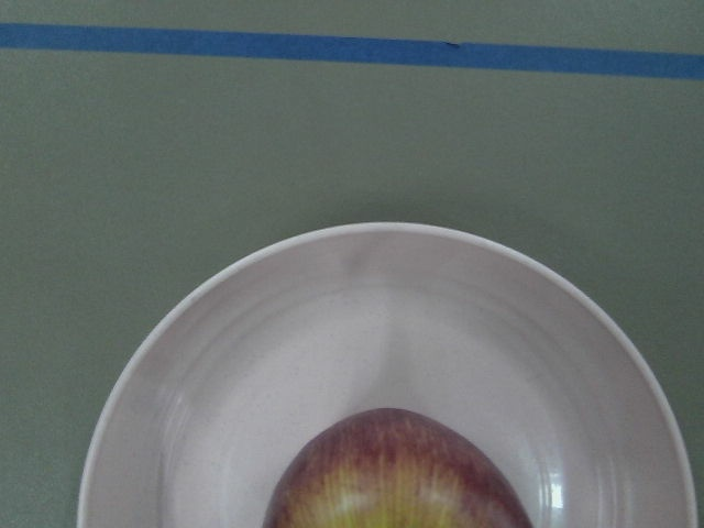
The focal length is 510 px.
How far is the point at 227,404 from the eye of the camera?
0.187 m

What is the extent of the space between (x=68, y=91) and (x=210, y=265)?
0.088 m

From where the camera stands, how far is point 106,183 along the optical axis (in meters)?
0.196

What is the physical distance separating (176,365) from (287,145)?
91 mm

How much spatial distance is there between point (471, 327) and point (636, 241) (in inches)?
2.85

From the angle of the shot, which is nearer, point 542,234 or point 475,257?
point 475,257

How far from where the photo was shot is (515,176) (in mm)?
195

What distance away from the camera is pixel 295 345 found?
7.38 inches

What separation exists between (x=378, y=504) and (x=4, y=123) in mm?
196

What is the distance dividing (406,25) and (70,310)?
169mm

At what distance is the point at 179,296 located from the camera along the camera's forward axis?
0.641 feet

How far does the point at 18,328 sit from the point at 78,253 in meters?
0.037

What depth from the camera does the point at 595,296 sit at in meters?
0.193

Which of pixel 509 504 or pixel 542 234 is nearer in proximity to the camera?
pixel 509 504

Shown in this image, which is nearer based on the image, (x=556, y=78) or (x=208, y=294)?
(x=208, y=294)

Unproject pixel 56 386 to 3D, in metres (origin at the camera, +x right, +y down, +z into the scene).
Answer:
(-0.113, 0.046, 0.195)

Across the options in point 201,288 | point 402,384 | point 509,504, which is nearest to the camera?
point 509,504

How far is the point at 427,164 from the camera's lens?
0.196m

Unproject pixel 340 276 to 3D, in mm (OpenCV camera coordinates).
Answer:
(-4, 4, 180)

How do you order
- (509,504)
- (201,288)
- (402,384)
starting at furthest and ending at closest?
(402,384), (201,288), (509,504)

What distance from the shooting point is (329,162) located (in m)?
0.196

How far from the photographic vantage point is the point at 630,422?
0.173 meters

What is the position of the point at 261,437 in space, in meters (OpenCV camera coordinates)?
(-0.033, 0.063, 0.187)
